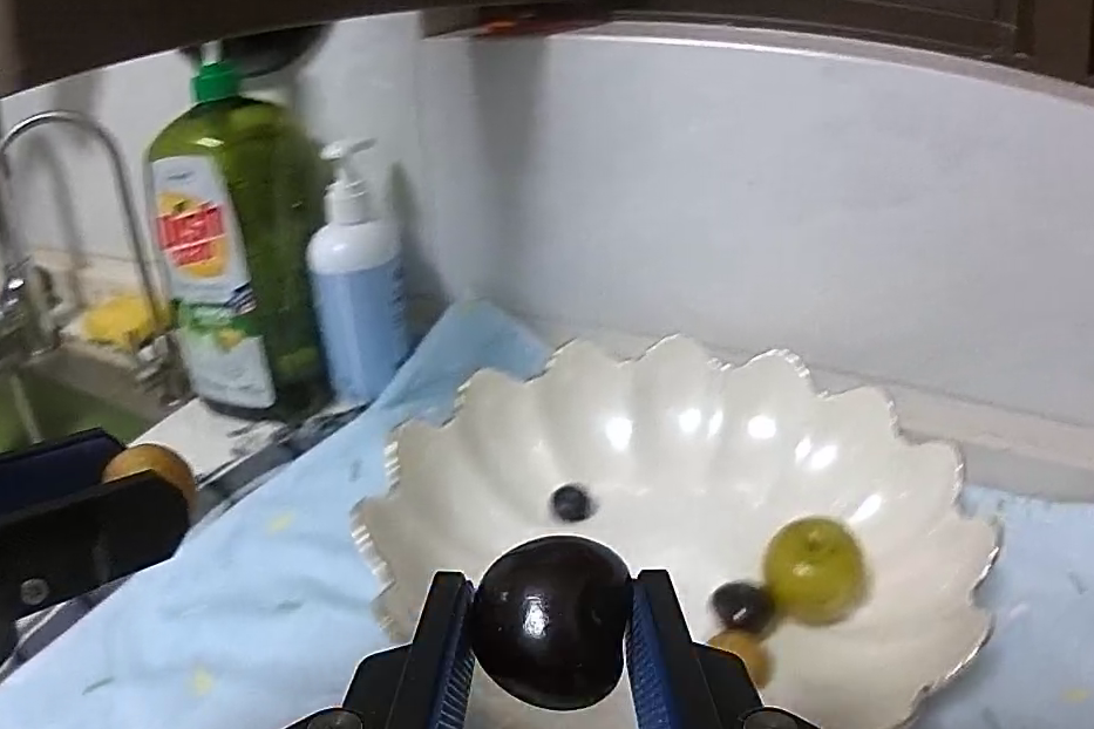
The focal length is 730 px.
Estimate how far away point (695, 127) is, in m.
0.376
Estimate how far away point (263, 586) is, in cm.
34.3
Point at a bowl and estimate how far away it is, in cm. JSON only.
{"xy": [658, 400], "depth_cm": 42.1}
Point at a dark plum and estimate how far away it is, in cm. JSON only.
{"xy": [549, 622], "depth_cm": 10.5}
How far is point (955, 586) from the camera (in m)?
0.267
